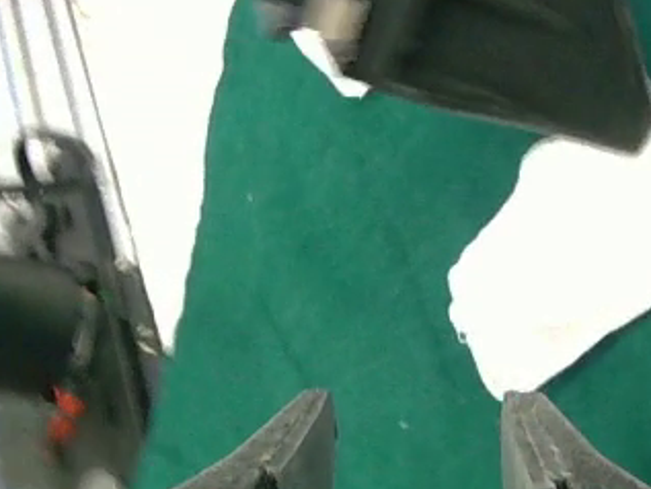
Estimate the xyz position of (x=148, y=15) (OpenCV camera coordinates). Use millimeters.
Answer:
(-82, -108, 410)

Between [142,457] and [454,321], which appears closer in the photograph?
[454,321]

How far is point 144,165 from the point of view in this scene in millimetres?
381

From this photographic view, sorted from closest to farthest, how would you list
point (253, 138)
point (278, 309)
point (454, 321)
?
point (454, 321)
point (278, 309)
point (253, 138)

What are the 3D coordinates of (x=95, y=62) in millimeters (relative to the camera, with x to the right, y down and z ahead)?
(-114, -91, 439)

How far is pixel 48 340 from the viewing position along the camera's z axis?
0.357 meters

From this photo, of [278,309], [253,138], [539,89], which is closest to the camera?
[539,89]

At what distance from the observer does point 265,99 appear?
12.41 inches

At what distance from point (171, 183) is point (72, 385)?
99 mm

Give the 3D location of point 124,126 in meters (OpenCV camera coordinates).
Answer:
(-0.093, -0.055, 0.403)

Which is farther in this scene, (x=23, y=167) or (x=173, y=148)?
(x=23, y=167)

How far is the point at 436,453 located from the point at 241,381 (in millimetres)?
90

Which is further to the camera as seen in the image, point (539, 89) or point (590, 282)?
point (590, 282)

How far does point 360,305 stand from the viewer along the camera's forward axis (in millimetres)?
259

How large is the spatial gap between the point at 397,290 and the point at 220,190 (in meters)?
0.102

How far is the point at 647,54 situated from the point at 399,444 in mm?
130

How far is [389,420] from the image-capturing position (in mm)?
241

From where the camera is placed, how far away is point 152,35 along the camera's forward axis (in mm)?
403

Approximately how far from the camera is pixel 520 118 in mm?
178

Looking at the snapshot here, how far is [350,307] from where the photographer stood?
263 millimetres

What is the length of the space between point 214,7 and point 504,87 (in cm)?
22.4

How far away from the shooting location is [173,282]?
1.132 ft

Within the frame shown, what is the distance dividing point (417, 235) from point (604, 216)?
6.3 cm
